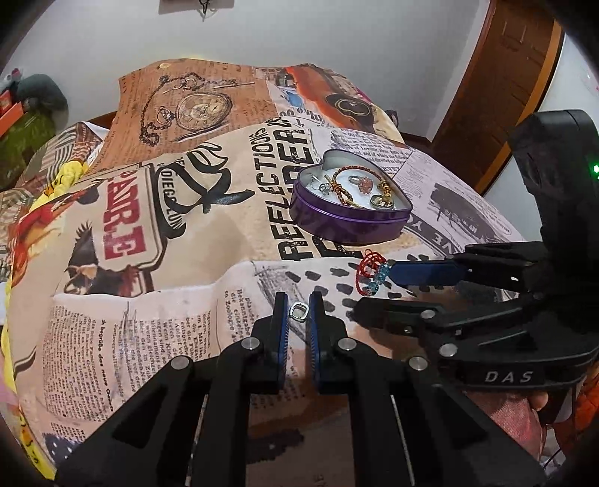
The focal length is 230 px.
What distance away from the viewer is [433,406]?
46 millimetres

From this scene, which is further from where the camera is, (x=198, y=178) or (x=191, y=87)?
(x=191, y=87)

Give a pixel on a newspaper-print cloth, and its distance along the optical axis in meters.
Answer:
[179, 239], 0.162 meters

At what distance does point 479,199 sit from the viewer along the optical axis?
26.8 cm

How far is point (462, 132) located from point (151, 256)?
2.20 meters

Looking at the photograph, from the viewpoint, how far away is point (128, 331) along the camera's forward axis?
0.336ft

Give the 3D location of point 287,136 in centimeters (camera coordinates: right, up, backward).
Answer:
(-1.5, 12.4, -25.3)

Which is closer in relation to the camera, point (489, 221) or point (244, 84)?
point (489, 221)

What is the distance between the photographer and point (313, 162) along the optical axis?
25.0 centimetres

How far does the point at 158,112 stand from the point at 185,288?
44.1cm

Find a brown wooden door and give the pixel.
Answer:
(497, 93)

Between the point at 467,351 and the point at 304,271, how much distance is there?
0.11 metres

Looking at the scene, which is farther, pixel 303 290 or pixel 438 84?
pixel 438 84

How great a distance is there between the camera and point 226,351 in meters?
0.07

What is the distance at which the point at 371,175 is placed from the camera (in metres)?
0.21

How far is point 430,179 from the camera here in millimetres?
280

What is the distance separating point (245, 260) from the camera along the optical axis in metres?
0.14

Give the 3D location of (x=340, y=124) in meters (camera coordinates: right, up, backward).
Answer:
(0.103, 0.304, -0.537)

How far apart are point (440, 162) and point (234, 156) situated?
7.098 ft

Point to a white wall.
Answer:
(336, 33)
